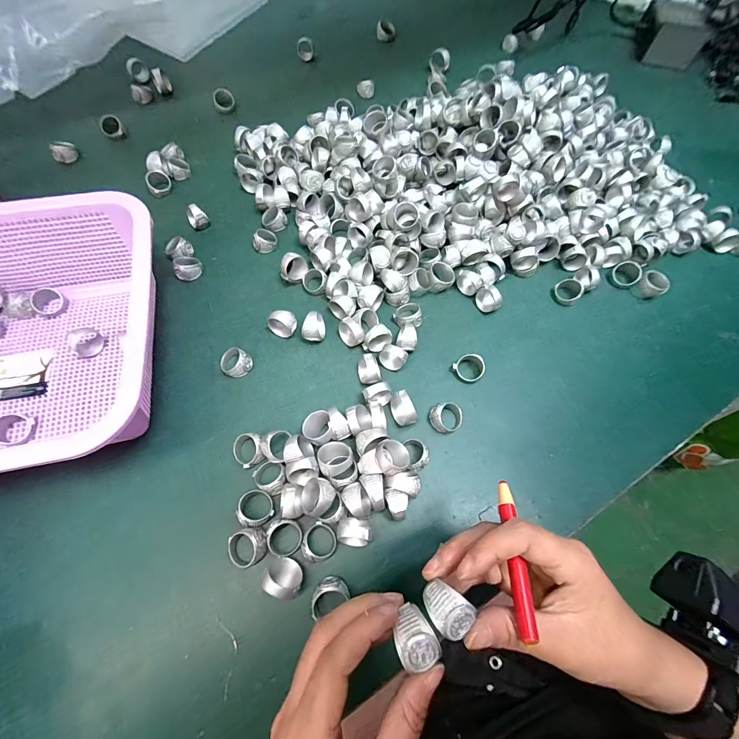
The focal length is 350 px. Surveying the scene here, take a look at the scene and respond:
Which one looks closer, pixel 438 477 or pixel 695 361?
pixel 438 477

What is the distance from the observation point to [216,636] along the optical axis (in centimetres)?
23.4

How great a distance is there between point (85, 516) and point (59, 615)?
0.208ft

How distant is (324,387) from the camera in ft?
1.02

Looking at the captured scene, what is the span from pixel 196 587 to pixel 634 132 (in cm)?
63.5

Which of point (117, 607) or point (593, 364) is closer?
point (117, 607)

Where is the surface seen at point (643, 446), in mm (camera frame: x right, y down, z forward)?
(236, 66, 300)

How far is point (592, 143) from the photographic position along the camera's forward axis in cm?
38.5

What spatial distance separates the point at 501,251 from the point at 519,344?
0.318ft

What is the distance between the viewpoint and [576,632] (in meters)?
0.17

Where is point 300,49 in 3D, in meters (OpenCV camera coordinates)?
(-0.102, -0.471, 0.510)

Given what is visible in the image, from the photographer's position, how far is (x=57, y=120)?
438 mm

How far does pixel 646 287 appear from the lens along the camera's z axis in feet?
1.15

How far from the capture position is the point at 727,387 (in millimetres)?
320

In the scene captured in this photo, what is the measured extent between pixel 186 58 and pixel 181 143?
0.18m

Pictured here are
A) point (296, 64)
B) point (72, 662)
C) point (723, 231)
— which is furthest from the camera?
point (296, 64)

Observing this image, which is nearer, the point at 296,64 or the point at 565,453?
the point at 565,453

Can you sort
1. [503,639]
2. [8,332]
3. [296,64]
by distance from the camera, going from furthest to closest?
[296,64], [8,332], [503,639]

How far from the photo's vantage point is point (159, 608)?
24.3cm

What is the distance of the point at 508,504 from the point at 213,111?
1.901 feet

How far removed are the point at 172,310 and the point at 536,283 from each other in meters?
0.37

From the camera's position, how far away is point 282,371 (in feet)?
1.05

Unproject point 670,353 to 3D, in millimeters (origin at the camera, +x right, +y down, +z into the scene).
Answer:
(291, -16, 335)
